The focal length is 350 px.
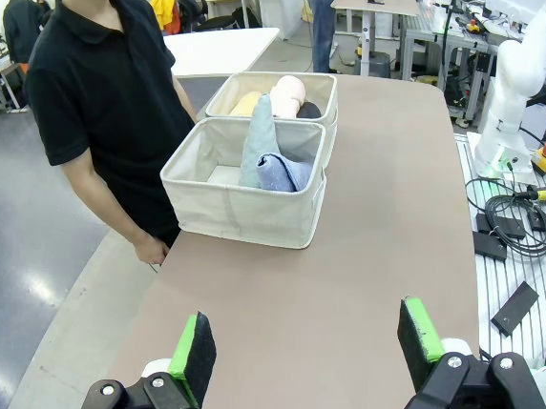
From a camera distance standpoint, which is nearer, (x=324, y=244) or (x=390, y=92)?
(x=324, y=244)

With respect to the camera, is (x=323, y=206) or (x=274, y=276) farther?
(x=323, y=206)

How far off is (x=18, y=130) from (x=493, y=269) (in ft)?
14.44

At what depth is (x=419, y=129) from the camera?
0.89 metres

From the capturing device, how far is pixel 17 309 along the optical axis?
1.58m

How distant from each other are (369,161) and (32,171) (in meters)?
2.95

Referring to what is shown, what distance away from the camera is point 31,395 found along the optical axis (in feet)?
3.96

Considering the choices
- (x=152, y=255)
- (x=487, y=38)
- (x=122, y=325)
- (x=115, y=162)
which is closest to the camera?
(x=115, y=162)

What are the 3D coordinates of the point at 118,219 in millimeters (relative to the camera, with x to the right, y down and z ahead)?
(-382, 36, 800)

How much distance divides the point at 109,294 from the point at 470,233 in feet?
5.44

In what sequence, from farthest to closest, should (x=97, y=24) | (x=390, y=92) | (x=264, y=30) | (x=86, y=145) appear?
(x=264, y=30) > (x=390, y=92) > (x=86, y=145) > (x=97, y=24)

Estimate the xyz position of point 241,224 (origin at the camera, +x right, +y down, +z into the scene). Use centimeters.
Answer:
(-5.9, 3.7, 63.3)

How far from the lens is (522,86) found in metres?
0.73

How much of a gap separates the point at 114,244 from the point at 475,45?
2652 mm

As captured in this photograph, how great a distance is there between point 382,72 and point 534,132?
123.3 centimetres

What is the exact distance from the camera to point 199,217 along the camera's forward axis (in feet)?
2.13

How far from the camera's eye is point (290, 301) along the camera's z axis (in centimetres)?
56.9

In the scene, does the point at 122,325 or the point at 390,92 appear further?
the point at 122,325

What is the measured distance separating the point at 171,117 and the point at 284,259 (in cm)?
45.5

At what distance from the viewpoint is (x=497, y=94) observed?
828mm

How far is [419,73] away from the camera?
2.72 m

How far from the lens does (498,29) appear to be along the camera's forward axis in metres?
1.84

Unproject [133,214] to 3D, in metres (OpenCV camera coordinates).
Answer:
(-0.366, 0.023, 0.857)
